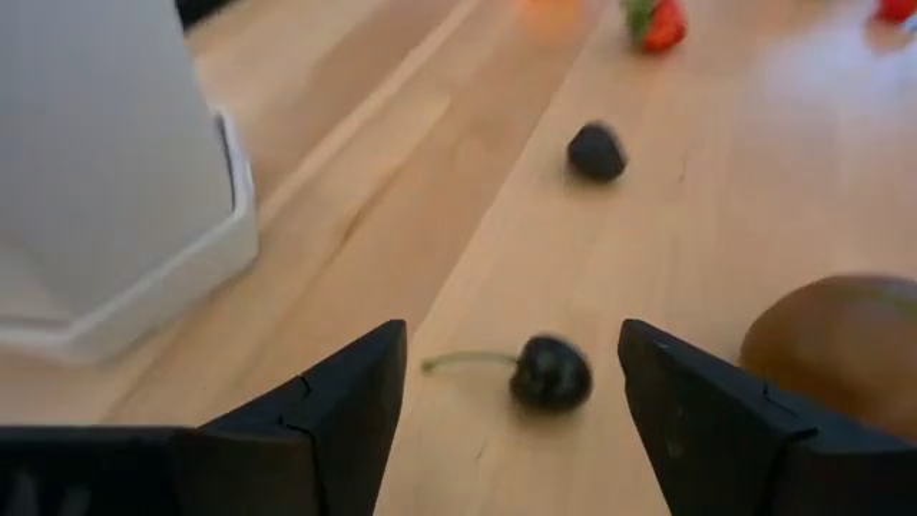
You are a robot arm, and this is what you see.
> Suppose a robot labels objects in order along a horizontal pass, and the small dark stemmed cherry at column 549, row 374 gets an earlier label than the brown oval kiwi at column 840, row 349. Did it start at the left or right?
A: right
B: left
B: left
> Moving sideways at a steady speed, the brown oval kiwi at column 840, row 349 would exit the picture quickest by heading which way, left or right?
A: right
B: left
A: right
